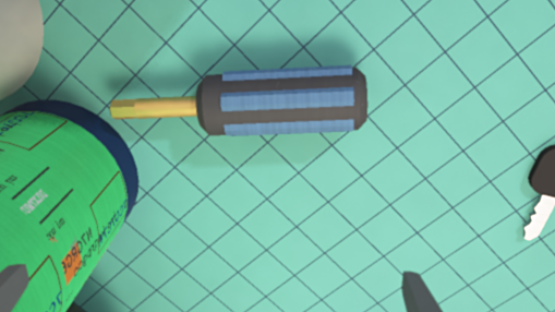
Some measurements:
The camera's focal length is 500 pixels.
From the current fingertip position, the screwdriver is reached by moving 0.3 in right, 0.7 in up and 2.9 in forward.
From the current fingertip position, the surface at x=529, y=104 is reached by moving 4.3 in right, 0.4 in up and 3.8 in forward.
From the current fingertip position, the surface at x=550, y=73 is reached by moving 4.5 in right, 0.9 in up and 3.8 in forward.
